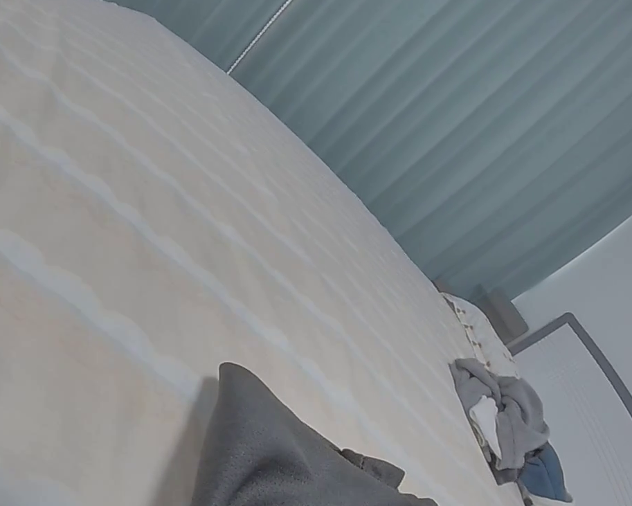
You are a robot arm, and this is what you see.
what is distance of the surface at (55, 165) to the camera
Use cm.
About 16.3cm.
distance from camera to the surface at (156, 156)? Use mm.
The camera is 268mm from the surface at (156, 156).
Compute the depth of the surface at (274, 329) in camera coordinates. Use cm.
Estimated at 22.8cm.
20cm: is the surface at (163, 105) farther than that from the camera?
yes
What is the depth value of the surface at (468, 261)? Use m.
Its depth is about 1.869m.
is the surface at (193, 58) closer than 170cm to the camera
yes
